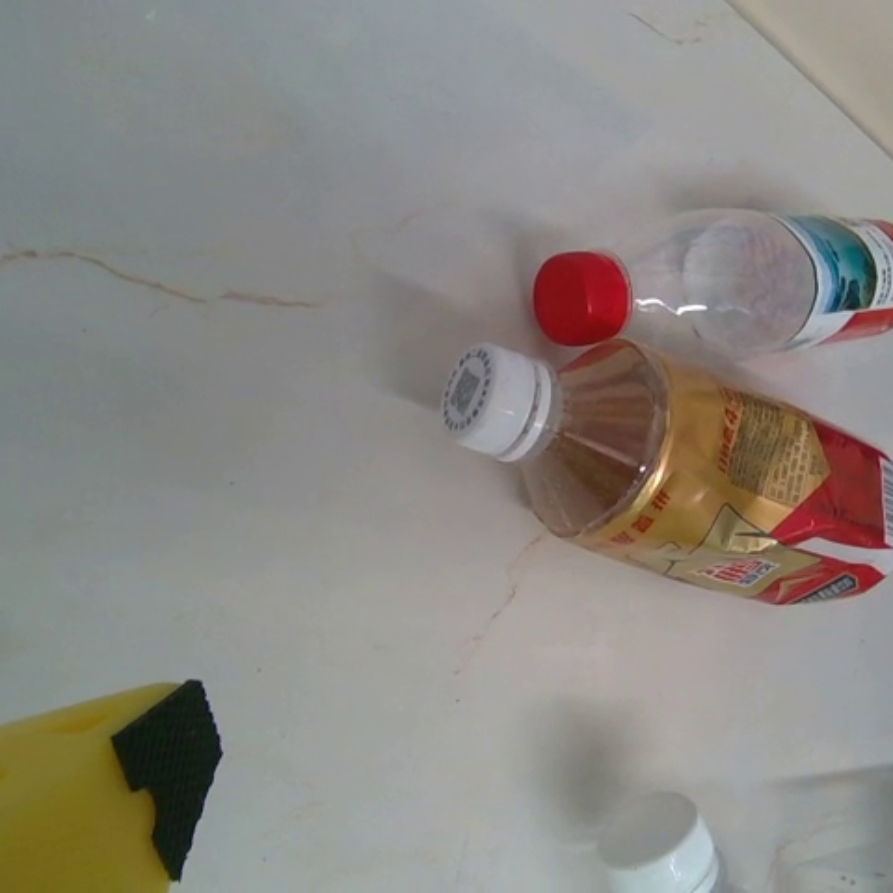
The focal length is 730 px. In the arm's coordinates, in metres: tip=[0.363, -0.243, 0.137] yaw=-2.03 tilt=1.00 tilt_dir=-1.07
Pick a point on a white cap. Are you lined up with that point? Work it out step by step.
White cap: at (657, 847)
Where the gripper would land if lowered vertically: (248, 704)
Offset right in the picture ≈ 0.100 m
Offset up in the picture ≈ -0.038 m
Picture right, in the arm's axes = (cos(yaw), sin(yaw)) = (cos(-2.03), sin(-2.03)) = (-0.443, -0.896)
Picture up, in the arm's axes = (-sin(yaw), cos(yaw)) = (0.896, -0.443)
Move = offset right × picture right + offset up × picture up = 0.100 × (-0.443, -0.896) + (-0.038) × (0.896, -0.443) = (-0.078, -0.073) m
New position = tip + move = (0.363, -0.243) + (-0.078, -0.073) = (0.285, -0.316) m
Distance to move = √((-0.078)² + (-0.073)²) = 0.107 m
Lined up (within 0.02 m)? 0.107 ≥ 0.02, so no
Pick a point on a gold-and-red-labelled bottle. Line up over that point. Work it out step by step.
Gold-and-red-labelled bottle: at (678, 473)
Where the gripper would land if lowered vertically: (248, 704)
Offset right in the picture ≈ 0.093 m
Offset up in the picture ≈ 0.062 m
Picture right, in the arm's axes = (cos(yaw), sin(yaw)) = (cos(-2.03), sin(-2.03)) = (-0.443, -0.896)
Picture up, in the arm's axes = (-sin(yaw), cos(yaw)) = (0.896, -0.443)
Move = offset right × picture right + offset up × picture up = 0.093 × (-0.443, -0.896) + 0.062 × (0.896, -0.443) = (0.014, -0.111) m
New position = tip + move = (0.363, -0.243) + (0.014, -0.111) = (0.377, -0.354) m
Distance to move = √(0.014² + (-0.111)²) = 0.112 m
Already lined up (within 0.02 m)? 0.112 ≥ 0.02, so no
